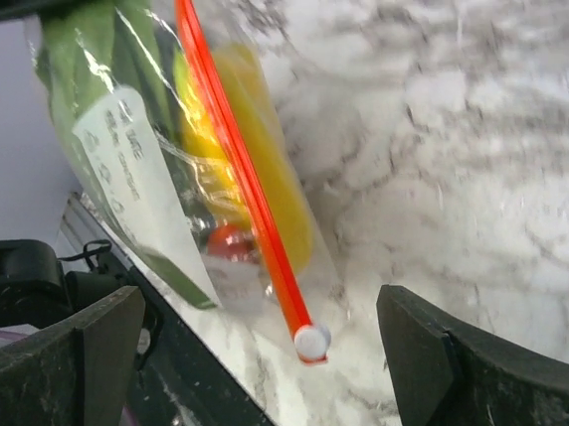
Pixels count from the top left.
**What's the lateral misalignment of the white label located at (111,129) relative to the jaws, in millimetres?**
For the white label located at (111,129): 73 millimetres to the left.

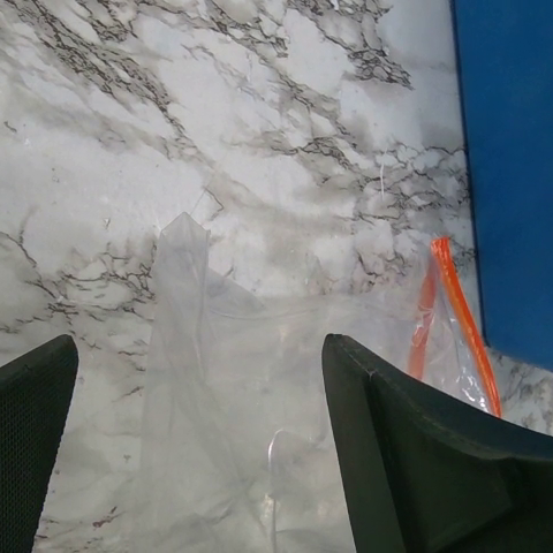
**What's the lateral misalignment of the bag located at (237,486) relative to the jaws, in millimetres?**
For the bag located at (237,486): 16 millimetres to the right.

